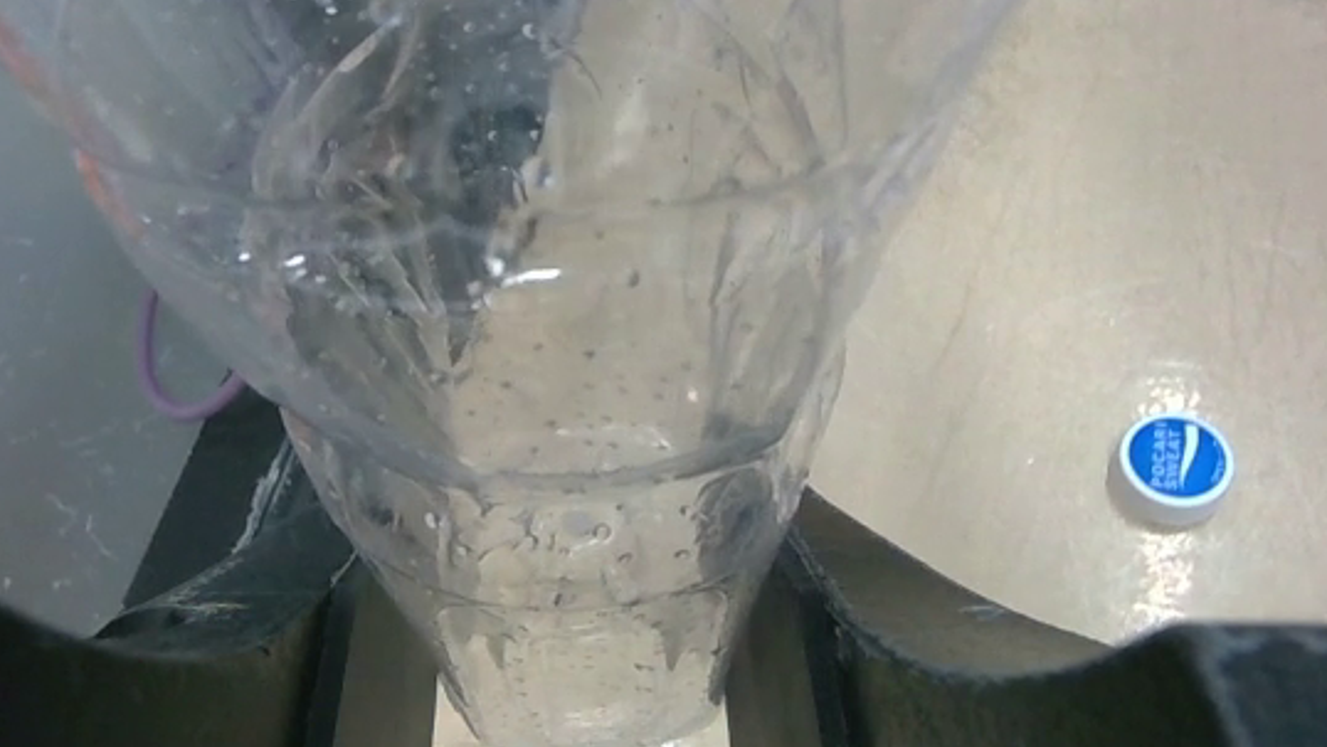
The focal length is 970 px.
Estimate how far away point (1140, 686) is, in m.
0.035
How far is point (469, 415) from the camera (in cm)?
6.4
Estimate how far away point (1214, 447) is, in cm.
27.3
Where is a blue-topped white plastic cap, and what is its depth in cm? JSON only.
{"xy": [1177, 462], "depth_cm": 27.5}
